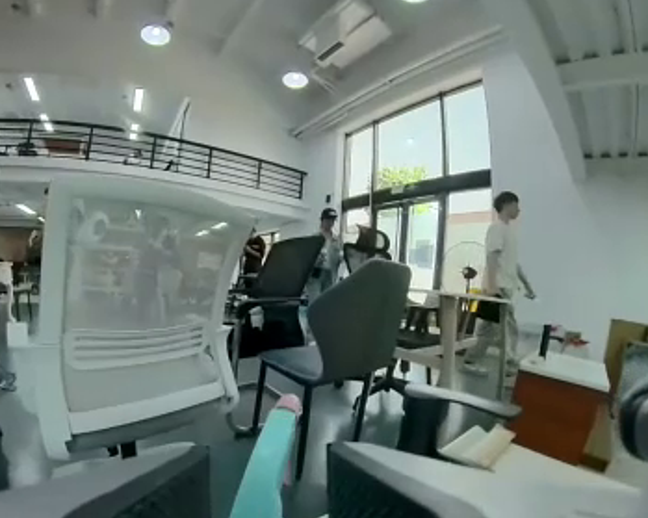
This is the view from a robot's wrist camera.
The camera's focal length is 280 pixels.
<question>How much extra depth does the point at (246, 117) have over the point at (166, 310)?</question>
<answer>roughly 16.0 feet</answer>
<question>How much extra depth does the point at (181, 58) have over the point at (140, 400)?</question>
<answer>roughly 13.1 feet</answer>
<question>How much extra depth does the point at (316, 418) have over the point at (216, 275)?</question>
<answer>roughly 2.4 feet</answer>
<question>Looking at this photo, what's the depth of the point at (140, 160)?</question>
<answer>roughly 14.3 feet</answer>
